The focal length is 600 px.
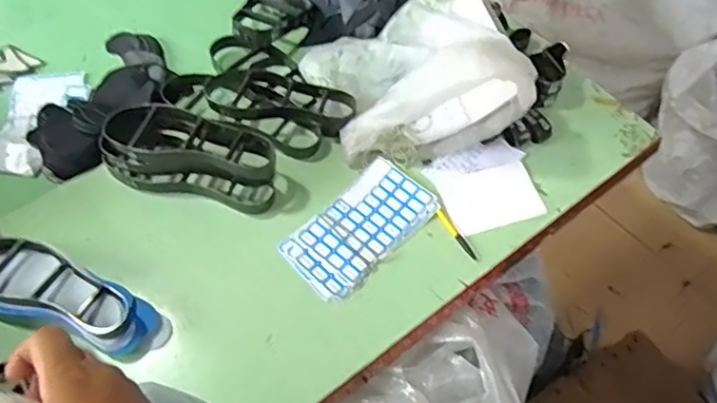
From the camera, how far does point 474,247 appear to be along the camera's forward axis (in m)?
0.91

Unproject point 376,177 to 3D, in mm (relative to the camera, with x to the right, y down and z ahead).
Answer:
(28, -39, 967)

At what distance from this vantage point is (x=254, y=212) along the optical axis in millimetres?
928

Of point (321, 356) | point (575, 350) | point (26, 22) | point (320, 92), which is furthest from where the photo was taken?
point (575, 350)

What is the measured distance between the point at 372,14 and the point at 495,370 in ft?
2.15

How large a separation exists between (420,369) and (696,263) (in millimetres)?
1241

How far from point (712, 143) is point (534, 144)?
0.97 meters

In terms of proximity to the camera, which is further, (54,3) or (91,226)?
(54,3)

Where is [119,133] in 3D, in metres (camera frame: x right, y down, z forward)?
(-0.350, -0.100, 0.876)

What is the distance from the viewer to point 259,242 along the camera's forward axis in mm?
896

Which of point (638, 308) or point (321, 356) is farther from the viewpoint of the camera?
point (638, 308)

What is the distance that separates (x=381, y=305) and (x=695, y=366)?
1.12 meters

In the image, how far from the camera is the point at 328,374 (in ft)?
2.63

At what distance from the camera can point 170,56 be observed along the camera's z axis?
1105mm

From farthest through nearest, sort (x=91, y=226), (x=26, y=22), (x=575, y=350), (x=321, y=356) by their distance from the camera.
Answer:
(x=575, y=350), (x=26, y=22), (x=91, y=226), (x=321, y=356)

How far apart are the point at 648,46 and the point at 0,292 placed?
167.3 centimetres

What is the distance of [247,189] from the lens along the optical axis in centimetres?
94.7

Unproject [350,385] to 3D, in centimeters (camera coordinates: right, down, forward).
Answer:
(-1.1, 25.0, 81.2)

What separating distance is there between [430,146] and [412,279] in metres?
0.25

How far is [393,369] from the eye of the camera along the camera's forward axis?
2.774 feet

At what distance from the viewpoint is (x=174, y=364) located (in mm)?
797

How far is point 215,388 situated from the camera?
79.2cm

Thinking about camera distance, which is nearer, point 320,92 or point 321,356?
point 321,356
